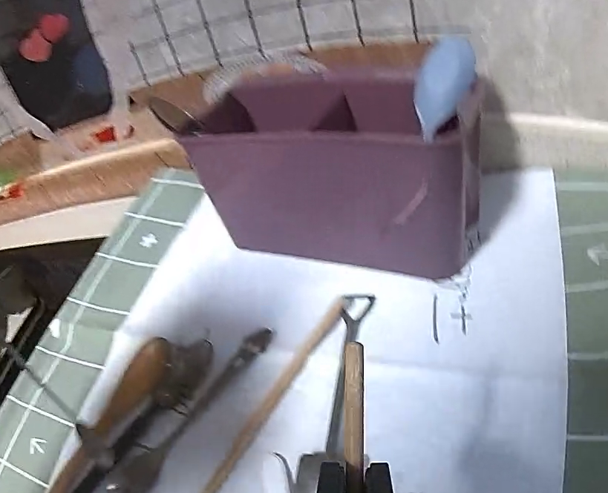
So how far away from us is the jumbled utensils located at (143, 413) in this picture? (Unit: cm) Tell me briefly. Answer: It's 26.2 centimetres away.
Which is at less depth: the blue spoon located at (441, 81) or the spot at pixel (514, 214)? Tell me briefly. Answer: The blue spoon located at (441, 81) is nearer.
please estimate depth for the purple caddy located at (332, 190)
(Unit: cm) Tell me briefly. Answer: Close to 26.6 centimetres.
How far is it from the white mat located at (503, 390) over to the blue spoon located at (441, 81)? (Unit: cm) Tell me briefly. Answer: That's roughly 17.9 centimetres.
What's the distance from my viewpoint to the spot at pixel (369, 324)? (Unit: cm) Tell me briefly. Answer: Somewhere near 26.8 centimetres.
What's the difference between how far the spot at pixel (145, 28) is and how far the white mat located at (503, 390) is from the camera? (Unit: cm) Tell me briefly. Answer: Around 14.9 centimetres, I think.
